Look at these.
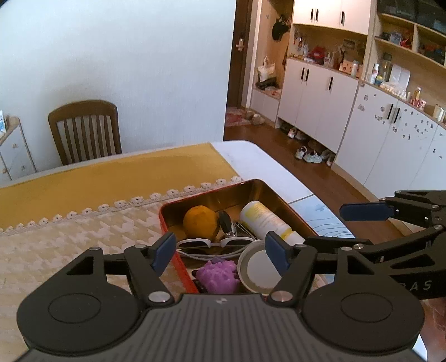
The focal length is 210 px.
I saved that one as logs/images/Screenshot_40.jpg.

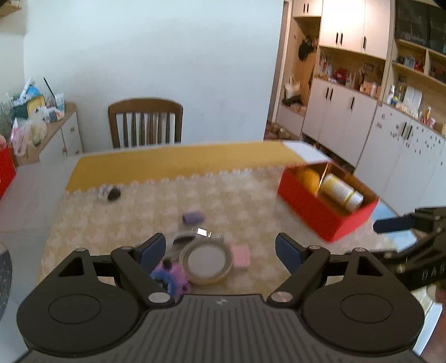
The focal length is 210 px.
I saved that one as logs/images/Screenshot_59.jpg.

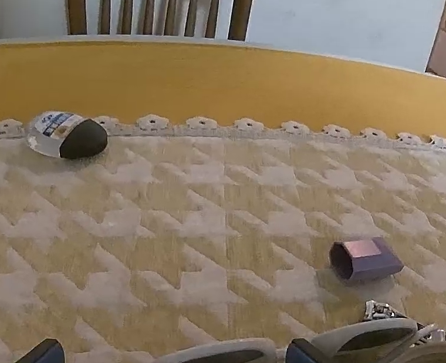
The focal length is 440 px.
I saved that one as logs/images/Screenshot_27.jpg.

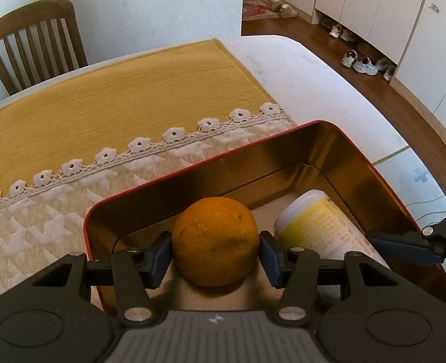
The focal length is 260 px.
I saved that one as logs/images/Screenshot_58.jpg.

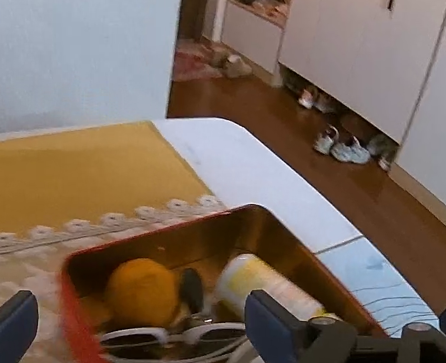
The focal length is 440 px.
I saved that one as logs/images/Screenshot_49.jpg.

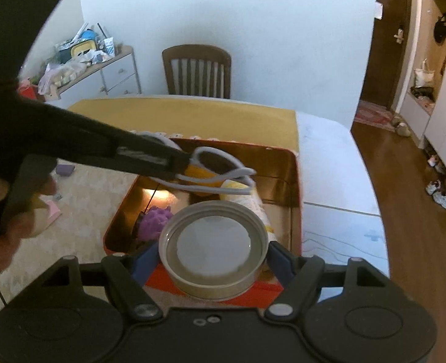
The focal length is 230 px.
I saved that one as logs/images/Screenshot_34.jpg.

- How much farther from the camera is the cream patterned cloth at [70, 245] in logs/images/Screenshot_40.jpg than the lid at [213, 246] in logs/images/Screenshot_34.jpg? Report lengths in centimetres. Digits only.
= 13.8
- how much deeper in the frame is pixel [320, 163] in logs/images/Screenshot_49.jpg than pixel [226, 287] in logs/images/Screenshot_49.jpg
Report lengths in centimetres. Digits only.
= 178.4
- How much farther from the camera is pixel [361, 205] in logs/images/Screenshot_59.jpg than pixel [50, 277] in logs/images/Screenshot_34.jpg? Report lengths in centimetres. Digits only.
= 36.0
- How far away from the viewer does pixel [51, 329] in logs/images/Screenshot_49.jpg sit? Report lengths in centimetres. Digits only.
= 29.5
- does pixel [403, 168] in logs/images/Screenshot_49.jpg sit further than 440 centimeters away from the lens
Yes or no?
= no
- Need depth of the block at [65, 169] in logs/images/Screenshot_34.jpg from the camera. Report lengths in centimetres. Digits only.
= 34.3
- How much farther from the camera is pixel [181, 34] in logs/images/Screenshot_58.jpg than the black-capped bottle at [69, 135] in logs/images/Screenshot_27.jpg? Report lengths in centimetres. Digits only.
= 72.7
